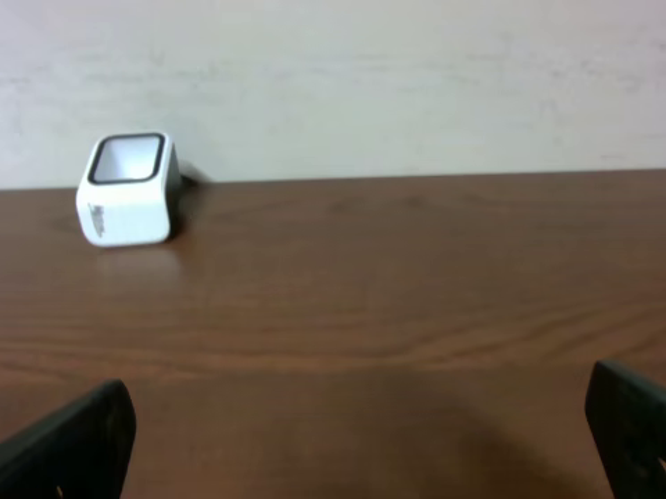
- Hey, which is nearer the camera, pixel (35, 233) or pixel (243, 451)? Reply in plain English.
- Pixel (35, 233) and pixel (243, 451) differ in depth, and the closer of them is pixel (243, 451).
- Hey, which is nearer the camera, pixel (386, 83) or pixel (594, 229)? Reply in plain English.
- Pixel (386, 83) and pixel (594, 229) differ in depth, and the closer of them is pixel (594, 229).
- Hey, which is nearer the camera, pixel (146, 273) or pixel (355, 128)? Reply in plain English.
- Pixel (146, 273) and pixel (355, 128) differ in depth, and the closer of them is pixel (146, 273).
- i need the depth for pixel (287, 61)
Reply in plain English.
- The depth at pixel (287, 61) is 54.2 cm.
